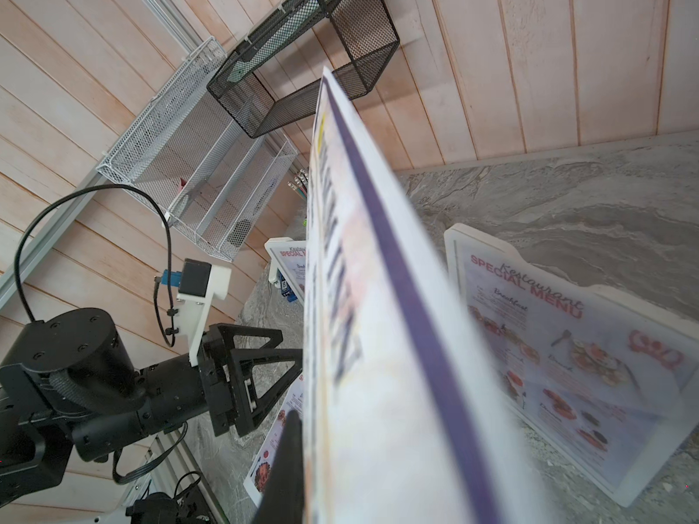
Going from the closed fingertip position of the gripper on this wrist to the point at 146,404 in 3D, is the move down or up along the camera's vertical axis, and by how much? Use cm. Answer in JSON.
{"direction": "down", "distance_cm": 6.5}

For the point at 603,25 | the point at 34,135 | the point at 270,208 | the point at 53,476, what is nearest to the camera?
the point at 53,476

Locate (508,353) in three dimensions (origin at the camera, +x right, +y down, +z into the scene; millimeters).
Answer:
(150, 82, 312)

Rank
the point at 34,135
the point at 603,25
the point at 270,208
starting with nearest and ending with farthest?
the point at 603,25 → the point at 34,135 → the point at 270,208

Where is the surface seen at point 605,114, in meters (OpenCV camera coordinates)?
(0.360, -0.198, 0.480)

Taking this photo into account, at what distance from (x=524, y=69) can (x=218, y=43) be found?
57.6 centimetres

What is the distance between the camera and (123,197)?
1.899ft

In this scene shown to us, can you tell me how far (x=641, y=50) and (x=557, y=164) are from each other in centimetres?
13.9

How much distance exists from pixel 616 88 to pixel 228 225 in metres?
0.706

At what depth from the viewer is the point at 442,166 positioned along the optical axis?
64.3 cm

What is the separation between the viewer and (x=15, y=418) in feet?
0.654

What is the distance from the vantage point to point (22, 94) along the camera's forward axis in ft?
1.465

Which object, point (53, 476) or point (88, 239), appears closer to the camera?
point (53, 476)

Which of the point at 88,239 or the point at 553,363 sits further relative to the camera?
the point at 88,239

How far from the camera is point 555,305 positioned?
23.0 cm

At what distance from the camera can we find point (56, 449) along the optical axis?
20.6 centimetres

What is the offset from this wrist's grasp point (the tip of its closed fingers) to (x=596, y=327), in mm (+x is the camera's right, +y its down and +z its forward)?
(167, -11, 117)

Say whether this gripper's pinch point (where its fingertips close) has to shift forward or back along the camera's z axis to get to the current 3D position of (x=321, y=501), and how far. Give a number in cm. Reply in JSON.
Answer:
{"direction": "back", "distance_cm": 3.4}

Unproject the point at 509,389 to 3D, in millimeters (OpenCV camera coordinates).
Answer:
(171, 130, 353)

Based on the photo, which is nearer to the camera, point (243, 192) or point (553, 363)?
point (553, 363)

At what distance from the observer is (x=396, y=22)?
484 millimetres

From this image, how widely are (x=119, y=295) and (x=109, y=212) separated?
0.579 feet

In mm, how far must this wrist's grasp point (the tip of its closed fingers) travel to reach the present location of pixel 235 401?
181

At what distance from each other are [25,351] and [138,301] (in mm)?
523

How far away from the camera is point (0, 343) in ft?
1.507

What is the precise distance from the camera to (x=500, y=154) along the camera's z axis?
23.45 inches

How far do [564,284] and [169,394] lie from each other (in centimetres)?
31.3
